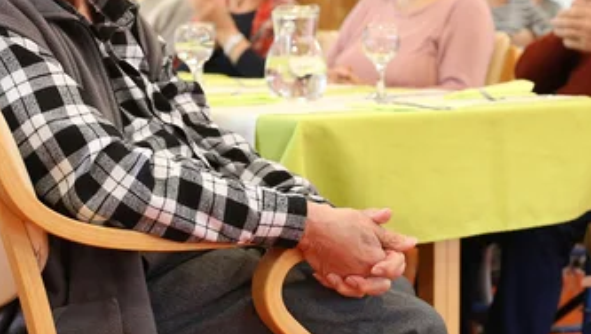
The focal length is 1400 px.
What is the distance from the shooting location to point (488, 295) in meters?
3.00

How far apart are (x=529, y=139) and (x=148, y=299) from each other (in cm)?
87

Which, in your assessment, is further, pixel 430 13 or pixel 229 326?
pixel 430 13

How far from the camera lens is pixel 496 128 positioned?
2.29 metres

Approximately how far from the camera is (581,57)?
10.2ft

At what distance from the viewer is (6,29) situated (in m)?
1.70

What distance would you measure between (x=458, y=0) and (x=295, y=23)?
1103 millimetres

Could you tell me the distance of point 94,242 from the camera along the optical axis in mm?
1621

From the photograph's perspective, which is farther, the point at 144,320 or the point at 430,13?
the point at 430,13

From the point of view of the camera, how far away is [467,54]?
358 cm

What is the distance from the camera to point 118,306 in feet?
5.57

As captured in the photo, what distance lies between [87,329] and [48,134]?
237mm

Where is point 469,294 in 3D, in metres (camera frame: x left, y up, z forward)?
(-0.37, -0.27, 2.94)

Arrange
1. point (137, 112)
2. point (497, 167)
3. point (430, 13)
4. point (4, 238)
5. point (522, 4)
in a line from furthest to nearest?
point (522, 4), point (430, 13), point (497, 167), point (137, 112), point (4, 238)

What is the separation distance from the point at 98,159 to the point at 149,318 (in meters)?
0.21

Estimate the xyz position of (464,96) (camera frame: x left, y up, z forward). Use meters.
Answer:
(-0.31, 0.13, 2.56)

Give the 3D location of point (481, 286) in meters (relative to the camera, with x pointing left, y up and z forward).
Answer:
(-0.40, -0.26, 2.99)

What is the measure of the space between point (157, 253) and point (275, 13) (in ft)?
3.09

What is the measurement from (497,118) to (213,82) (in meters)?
1.12

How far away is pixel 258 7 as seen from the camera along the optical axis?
4.58 m

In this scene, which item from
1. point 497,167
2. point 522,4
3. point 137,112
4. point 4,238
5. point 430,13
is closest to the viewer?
point 4,238

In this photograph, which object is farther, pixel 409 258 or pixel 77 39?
pixel 409 258

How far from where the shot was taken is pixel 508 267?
8.41 feet
